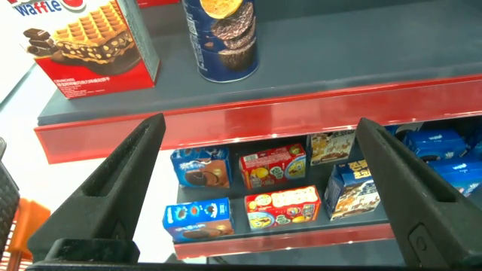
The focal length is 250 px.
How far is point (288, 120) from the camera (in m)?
0.217
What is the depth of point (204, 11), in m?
0.174
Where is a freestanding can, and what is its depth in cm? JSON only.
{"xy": [221, 19], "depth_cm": 17.9}
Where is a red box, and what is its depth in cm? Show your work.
Location: (283, 207)
Endpoints: (247, 213), (320, 201)
Apparent size = √((320 − 247)² + (213 − 201)²) = 74 px
Actual size ≈ 13.2 cm
Distance = focal length × actual size ÷ apparent size = 250 × 13.2 ÷ 74 = 44.6 cm
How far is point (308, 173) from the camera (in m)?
0.540
